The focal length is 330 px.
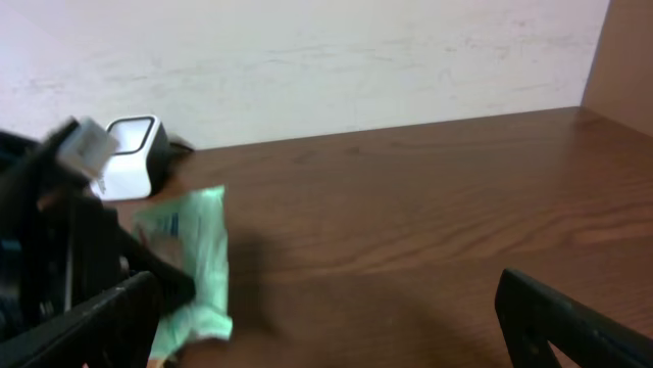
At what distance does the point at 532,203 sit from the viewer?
37.7cm

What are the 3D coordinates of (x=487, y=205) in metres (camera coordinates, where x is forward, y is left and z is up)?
(0.383, -0.190, -0.027)

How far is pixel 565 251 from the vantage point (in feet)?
1.019

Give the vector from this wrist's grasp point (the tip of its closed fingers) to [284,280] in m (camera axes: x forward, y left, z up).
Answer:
(0.221, 0.037, -0.058)

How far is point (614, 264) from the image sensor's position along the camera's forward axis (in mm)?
293

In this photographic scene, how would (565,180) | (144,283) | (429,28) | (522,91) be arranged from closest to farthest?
1. (144,283)
2. (565,180)
3. (429,28)
4. (522,91)

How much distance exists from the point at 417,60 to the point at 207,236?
467mm

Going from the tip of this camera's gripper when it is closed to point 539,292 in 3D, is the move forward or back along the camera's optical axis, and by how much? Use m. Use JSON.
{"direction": "back", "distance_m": 0.020}

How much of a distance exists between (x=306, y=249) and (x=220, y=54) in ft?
1.159

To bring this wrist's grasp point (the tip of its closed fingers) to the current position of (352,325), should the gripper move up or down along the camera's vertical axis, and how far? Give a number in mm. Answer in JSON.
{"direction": "down", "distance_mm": 81}

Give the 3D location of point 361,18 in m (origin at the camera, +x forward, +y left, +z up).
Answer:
(0.507, -0.059, 0.251)

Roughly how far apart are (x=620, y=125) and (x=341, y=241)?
0.509 m

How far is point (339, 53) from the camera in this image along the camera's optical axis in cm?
53.1

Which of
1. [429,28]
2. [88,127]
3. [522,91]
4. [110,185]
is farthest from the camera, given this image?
[522,91]

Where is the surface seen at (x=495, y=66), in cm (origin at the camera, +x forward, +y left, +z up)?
(55.5, -29.0, 19.5)

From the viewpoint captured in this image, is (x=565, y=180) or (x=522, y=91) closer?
(x=565, y=180)

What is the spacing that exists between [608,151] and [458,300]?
1.209ft

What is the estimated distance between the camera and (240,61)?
0.528 metres

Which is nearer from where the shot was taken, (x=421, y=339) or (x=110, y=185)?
(x=421, y=339)

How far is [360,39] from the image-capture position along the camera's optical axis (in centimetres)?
52.1

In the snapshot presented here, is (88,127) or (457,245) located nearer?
(88,127)

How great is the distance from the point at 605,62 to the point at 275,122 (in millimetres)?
558

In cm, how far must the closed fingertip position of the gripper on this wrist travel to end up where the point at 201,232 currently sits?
14.5

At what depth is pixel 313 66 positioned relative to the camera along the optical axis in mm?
539

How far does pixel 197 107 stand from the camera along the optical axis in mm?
562

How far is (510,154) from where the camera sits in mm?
478

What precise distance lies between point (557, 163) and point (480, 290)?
0.273 meters
